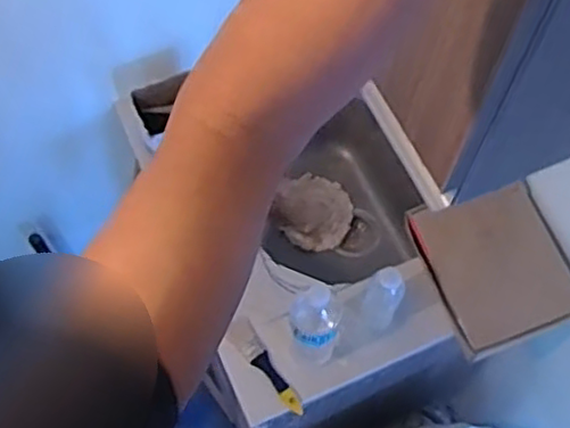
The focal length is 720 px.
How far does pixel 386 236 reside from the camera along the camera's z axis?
1552 millimetres

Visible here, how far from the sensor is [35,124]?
1393 mm

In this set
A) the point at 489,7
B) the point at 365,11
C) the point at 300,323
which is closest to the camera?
the point at 365,11

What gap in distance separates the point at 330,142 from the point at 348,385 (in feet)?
1.889

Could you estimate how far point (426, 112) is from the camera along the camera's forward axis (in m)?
0.602

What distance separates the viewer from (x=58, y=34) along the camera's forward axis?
1326mm

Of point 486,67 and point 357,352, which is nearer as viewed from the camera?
point 486,67

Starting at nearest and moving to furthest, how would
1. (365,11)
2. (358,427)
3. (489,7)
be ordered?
(365,11) → (489,7) → (358,427)

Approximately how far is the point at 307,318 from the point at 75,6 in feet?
2.322

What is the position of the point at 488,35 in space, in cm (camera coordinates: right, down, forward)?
(13.4, -11.7, 46.6)

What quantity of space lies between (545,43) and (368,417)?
5.548 ft

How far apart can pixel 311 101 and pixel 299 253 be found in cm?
119.7

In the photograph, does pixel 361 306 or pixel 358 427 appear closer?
pixel 361 306

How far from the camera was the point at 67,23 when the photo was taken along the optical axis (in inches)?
52.32

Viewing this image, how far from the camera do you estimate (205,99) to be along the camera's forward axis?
335 mm

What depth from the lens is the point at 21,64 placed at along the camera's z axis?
4.339 ft

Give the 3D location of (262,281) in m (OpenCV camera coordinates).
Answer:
(-0.040, 0.120, 1.272)

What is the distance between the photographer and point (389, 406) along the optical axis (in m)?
2.057

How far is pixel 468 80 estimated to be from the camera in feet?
1.683

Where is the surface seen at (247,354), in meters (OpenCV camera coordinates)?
(-0.062, 0.231, 1.183)

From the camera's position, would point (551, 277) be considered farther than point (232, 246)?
Yes

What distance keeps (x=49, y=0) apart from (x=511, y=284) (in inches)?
37.39

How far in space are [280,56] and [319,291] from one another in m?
0.706
